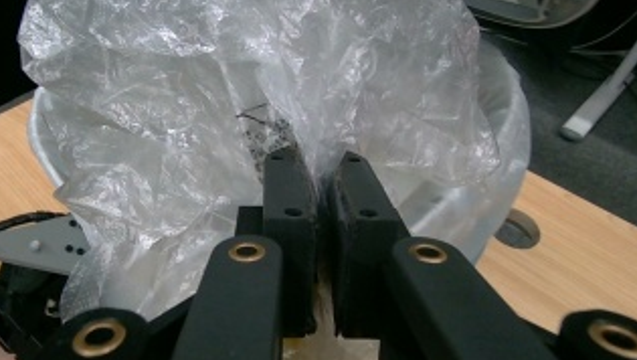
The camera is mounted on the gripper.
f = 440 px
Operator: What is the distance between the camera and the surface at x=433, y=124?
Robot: approximately 121 millimetres
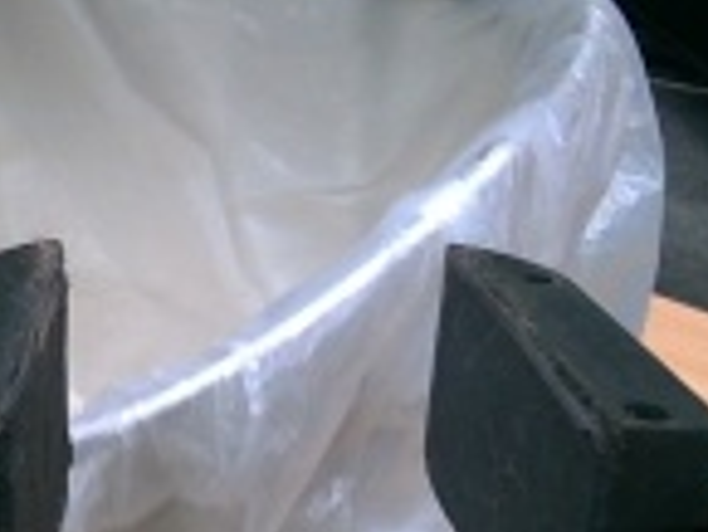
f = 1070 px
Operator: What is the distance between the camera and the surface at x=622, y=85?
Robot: approximately 195 millimetres
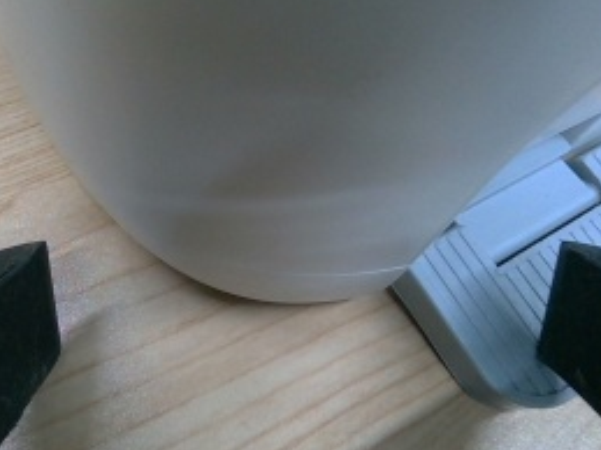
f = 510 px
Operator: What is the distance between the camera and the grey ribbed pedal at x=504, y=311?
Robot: approximately 106 millimetres
